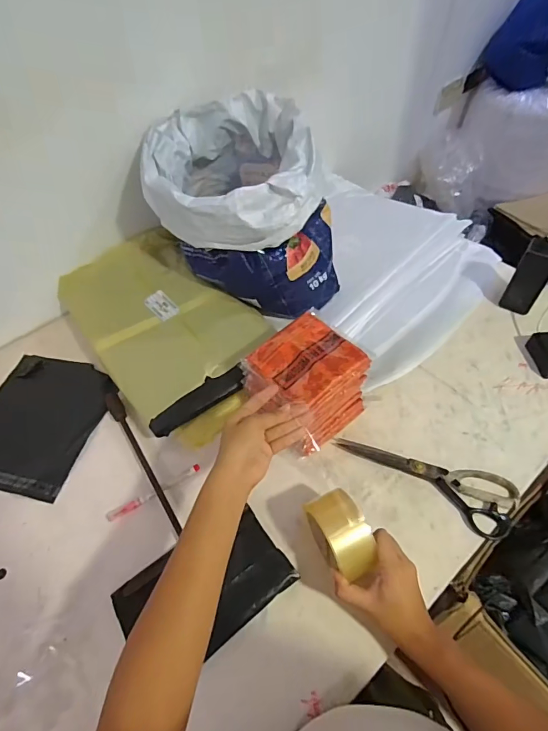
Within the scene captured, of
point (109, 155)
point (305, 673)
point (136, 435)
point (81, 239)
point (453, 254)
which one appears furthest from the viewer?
point (453, 254)

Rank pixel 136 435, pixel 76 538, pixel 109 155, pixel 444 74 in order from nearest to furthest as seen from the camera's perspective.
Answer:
pixel 76 538, pixel 136 435, pixel 109 155, pixel 444 74

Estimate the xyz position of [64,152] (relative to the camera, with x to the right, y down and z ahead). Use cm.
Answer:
(-34.5, -35.0, 66.2)

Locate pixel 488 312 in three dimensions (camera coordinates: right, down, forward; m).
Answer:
(0.416, -0.102, 0.779)

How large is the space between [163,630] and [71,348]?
0.600 metres

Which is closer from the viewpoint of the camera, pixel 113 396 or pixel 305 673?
pixel 305 673

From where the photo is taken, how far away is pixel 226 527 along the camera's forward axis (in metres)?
0.399

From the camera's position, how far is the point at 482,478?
0.574m

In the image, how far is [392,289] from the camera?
809mm

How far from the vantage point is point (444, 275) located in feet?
2.735

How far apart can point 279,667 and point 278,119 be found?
2.594 ft

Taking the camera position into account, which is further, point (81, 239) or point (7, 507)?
point (81, 239)

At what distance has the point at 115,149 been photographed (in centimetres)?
71.3

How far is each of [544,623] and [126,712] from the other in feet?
2.810

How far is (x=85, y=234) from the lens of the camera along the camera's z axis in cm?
78.4

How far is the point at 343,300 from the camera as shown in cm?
79.4

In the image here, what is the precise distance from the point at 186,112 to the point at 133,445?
588mm

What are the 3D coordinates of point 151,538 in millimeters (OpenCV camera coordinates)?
(-166, 236, 548)

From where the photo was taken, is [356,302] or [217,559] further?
[356,302]

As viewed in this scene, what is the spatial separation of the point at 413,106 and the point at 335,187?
1.253 feet

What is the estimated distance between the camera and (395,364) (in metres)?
0.701

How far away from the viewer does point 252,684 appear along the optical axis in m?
0.449

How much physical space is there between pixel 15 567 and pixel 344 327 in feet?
2.046
